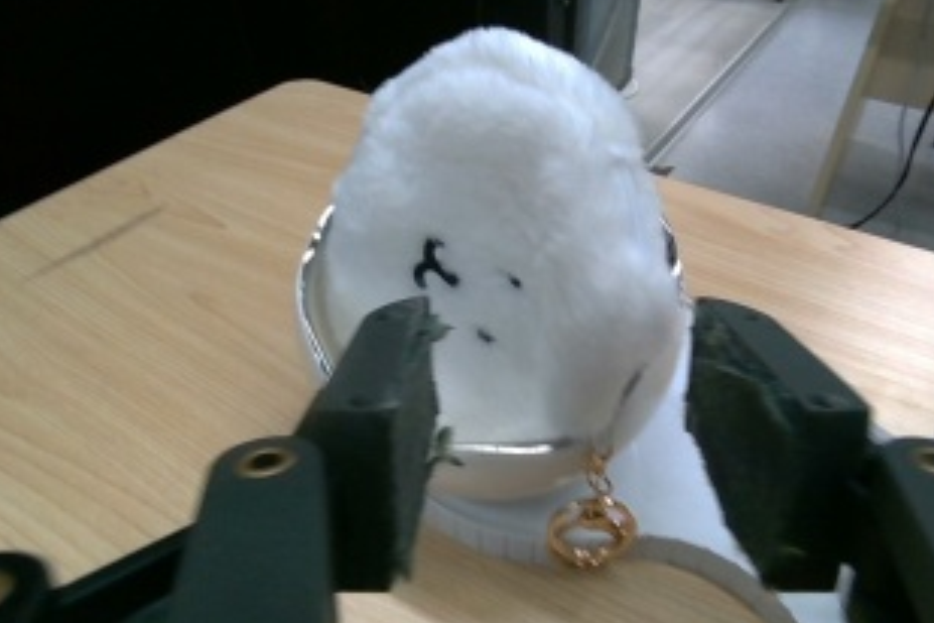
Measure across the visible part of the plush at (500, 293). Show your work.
True span ≈ 14.0 cm
Edges: (439, 45), (549, 488)
Apparent span = √((549 - 439)² + (488 - 45)²) = 456 px
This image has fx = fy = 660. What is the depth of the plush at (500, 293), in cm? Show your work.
Depth = focal length · true span / apparent span = 660 · 14.0 / 456 = 20.3 cm
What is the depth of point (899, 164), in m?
1.718
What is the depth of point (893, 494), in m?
0.064
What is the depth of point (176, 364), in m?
0.315
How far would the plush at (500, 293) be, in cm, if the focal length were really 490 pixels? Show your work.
Depth = focal length · true span / apparent span = 490 · 14.0 / 456 = 15.0 cm
